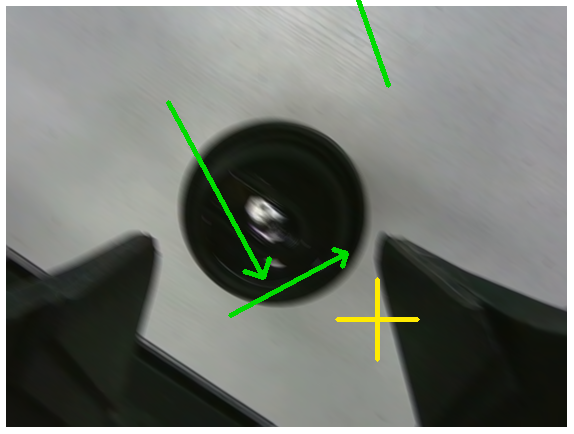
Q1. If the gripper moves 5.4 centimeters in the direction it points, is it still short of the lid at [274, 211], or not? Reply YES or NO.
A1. NO.

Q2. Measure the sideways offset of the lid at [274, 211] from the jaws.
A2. For the lid at [274, 211]: 0.6 centimeters right.

